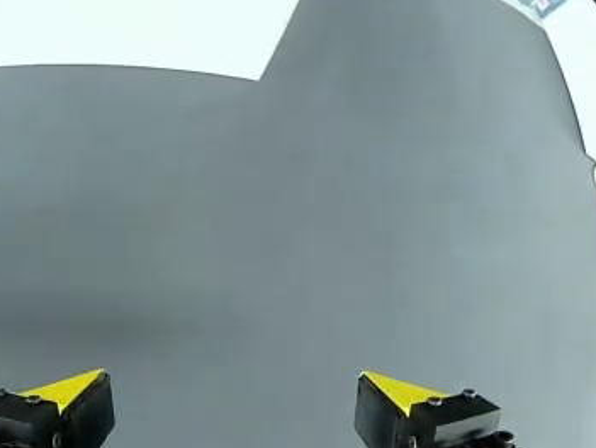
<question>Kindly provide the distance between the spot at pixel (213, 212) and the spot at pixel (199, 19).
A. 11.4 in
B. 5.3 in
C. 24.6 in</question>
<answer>B. 5.3 in</answer>
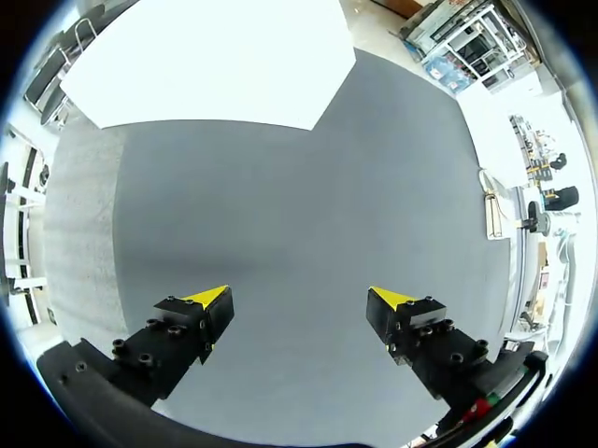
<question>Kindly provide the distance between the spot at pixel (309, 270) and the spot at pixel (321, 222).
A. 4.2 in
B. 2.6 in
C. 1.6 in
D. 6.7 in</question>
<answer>B. 2.6 in</answer>
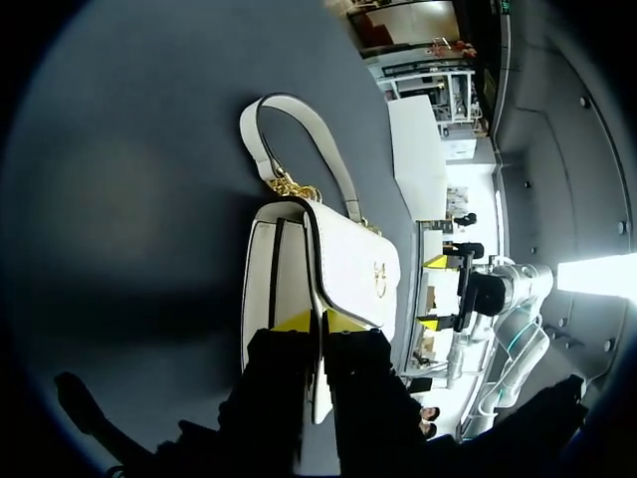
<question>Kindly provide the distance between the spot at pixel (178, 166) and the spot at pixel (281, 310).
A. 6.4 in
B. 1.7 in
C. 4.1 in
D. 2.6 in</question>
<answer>C. 4.1 in</answer>
